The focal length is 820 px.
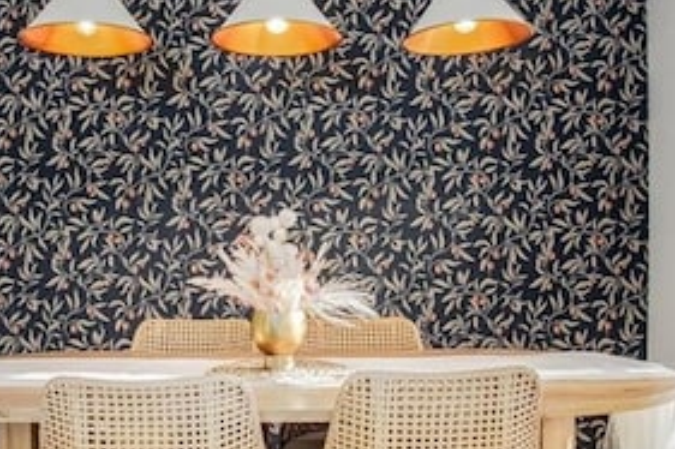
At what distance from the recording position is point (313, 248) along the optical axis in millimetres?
3848

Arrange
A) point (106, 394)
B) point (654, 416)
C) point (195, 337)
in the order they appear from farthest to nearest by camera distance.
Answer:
1. point (195, 337)
2. point (654, 416)
3. point (106, 394)

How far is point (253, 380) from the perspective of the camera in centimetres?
215

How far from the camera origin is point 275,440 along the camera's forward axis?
12.3 feet

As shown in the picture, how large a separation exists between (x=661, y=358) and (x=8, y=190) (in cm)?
313

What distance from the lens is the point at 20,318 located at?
12.3ft

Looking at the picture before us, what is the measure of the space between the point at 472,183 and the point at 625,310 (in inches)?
37.1

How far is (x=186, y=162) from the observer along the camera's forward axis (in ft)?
12.5

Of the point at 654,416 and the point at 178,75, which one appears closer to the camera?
the point at 654,416

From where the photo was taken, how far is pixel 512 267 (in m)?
3.90

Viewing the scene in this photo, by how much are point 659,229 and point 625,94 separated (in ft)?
2.15

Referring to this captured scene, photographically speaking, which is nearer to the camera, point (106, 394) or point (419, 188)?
point (106, 394)

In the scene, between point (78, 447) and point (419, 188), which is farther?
point (419, 188)

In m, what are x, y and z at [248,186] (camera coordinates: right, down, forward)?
(-0.42, -0.18, 3.83)

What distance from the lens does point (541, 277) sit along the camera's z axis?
3.91m

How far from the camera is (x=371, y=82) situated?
3883 mm

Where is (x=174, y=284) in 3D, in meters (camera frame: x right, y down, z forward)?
(-0.78, 0.28, 3.80)

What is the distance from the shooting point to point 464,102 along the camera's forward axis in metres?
3.92

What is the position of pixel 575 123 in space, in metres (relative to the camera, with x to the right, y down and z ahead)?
(1.11, -0.47, 3.96)

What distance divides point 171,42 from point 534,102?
1730mm

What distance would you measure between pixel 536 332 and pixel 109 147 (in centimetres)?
219

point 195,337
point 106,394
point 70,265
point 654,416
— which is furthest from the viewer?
point 70,265

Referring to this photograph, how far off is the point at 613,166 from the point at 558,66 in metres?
0.54
